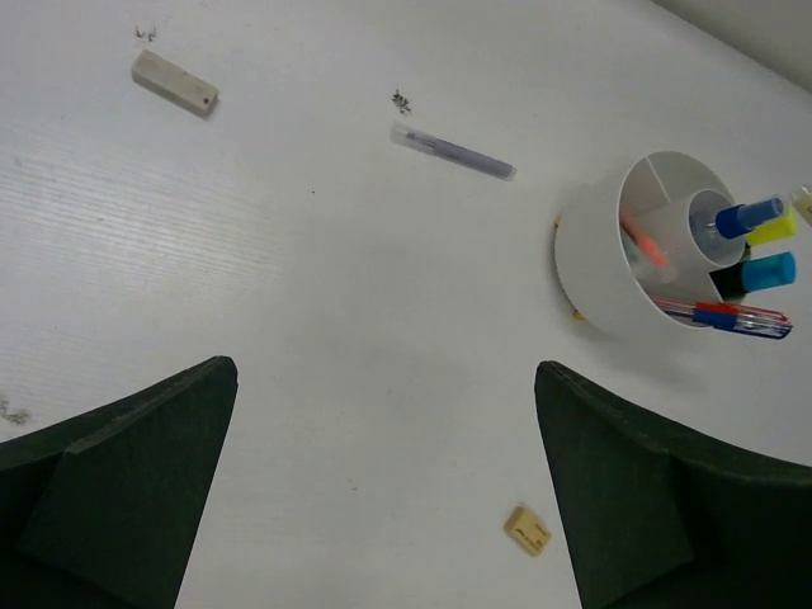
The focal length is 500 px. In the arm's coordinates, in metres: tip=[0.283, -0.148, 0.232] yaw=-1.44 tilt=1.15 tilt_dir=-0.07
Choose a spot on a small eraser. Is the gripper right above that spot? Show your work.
Small eraser: pixel (527, 529)
Where the gripper would land: (266, 399)
Gap right in the picture ≈ 0.203 m
Gap up in the picture ≈ -0.095 m
Picture right, in the arm's axes = (cos(yaw), sin(yaw)) = (cos(-1.44), sin(-1.44)) = (0.130, -0.991)
Picture up, in the arm's axes = (-sin(yaw), cos(yaw)) = (0.991, 0.130)
Move = gap right · picture right + gap up · picture up = 0.203 · (0.130, -0.991) + (-0.095) · (0.991, 0.130) = (-0.068, -0.214) m
Goal = tip + move = (0.283, -0.148) + (-0.068, -0.214) = (0.215, -0.362) m
Distance to move = √((-0.068)² + (-0.214)²) = 0.225 m
Lined up (within 0.02 m)? 0.225 ≥ 0.02, so no
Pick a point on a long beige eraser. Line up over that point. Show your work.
Long beige eraser: pixel (175, 81)
Where the gripper would land: (266, 399)
Gap right in the picture ≈ -0.080 m
Gap up in the picture ≈ 0.217 m
Picture right, in the arm's axes = (cos(yaw), sin(yaw)) = (cos(-1.44), sin(-1.44)) = (0.130, -0.991)
Picture up, in the arm's axes = (-sin(yaw), cos(yaw)) = (0.991, 0.130)
Move = gap right · picture right + gap up · picture up = -0.080 · (0.130, -0.991) + 0.217 · (0.991, 0.130) = (0.205, 0.107) m
Goal = tip + move = (0.283, -0.148) + (0.205, 0.107) = (0.488, -0.041) m
Distance to move = √(0.205² + 0.107²) = 0.231 m
Lined up before moving (within 0.02 m)? 0.231 ≥ 0.02, so no
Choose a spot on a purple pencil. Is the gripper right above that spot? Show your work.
Purple pencil: pixel (453, 151)
Where the gripper would land: (266, 399)
Gap right in the picture ≈ 0.139 m
Gap up in the picture ≈ 0.213 m
Picture right, in the arm's axes = (cos(yaw), sin(yaw)) = (cos(-1.44), sin(-1.44)) = (0.130, -0.991)
Picture up, in the arm's axes = (-sin(yaw), cos(yaw)) = (0.991, 0.130)
Move = gap right · picture right + gap up · picture up = 0.139 · (0.130, -0.991) + 0.213 · (0.991, 0.130) = (0.229, -0.110) m
Goal = tip + move = (0.283, -0.148) + (0.229, -0.110) = (0.512, -0.258) m
Distance to move = √(0.229² + (-0.110)²) = 0.254 m
Lined up (within 0.02 m)? 0.254 ≥ 0.02, so no
